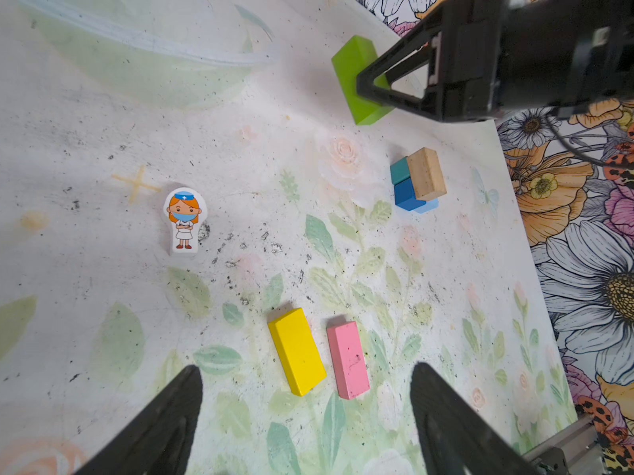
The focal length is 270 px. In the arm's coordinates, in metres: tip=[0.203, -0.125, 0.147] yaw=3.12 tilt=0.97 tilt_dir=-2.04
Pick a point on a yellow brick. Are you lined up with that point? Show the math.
Yellow brick: at (296, 350)
Spot straight below the gripper: (208, 360)
Offset right in the picture: about 0.069 m
Offset up in the picture: about 0.005 m
Picture right, in the arm's axes = (cos(yaw), sin(yaw)) = (cos(3.12), sin(3.12)) = (-1.000, 0.022)
Picture up, in the arm's axes = (-sin(yaw), cos(yaw)) = (-0.022, -1.000)
Move = offset right * picture right + offset up * picture up = 0.069 * (-1.000, 0.022) + 0.005 * (-0.022, -1.000) = (-0.069, -0.003) m
New position = tip + move = (0.203, -0.125) + (-0.069, -0.003) = (0.134, -0.128) m
Distance to move = sqrt((-0.069)^2 + (-0.003)^2) = 0.069 m
Lined up (within 0.02 m)? 0.069 >= 0.02, so no
